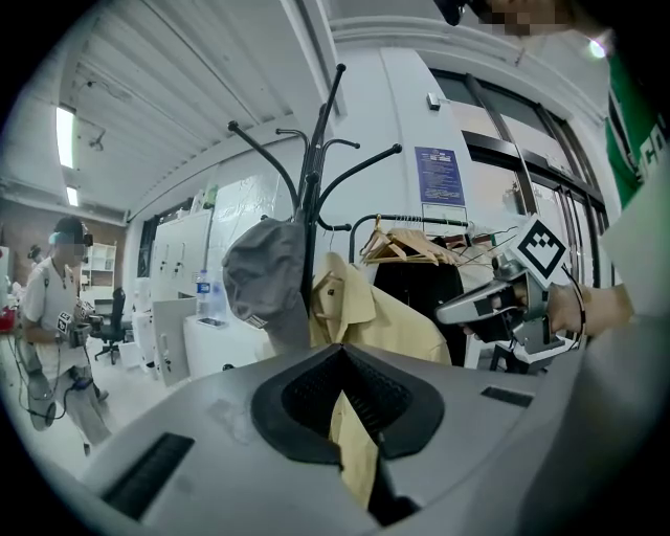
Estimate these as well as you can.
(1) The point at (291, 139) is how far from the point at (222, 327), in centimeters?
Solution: around 152.6 cm
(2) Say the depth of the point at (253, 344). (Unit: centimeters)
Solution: around 47.8 cm
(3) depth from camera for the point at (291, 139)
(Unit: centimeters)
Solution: around 116.2 cm
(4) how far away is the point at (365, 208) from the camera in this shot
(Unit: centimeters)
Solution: around 95.2 cm
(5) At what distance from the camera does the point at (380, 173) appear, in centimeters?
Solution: around 94.9 cm
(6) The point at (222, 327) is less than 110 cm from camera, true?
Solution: yes
